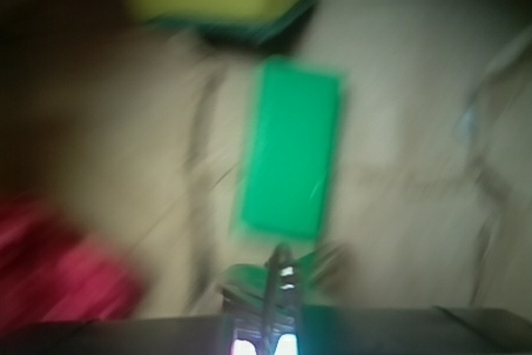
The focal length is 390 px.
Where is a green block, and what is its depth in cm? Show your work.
Location: (290, 147)
Opposite edges: (276, 237), (303, 66)
Span in pixels = sqrt((303 - 276)^2 + (237 - 66)^2) = 173 px
True span: about 6.0 cm
Depth = focal length * true span / span in pixels = 390 * 6.0 / 173 = 13.5 cm
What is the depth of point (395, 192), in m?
0.141
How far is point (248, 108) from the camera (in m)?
0.149
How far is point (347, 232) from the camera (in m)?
0.142
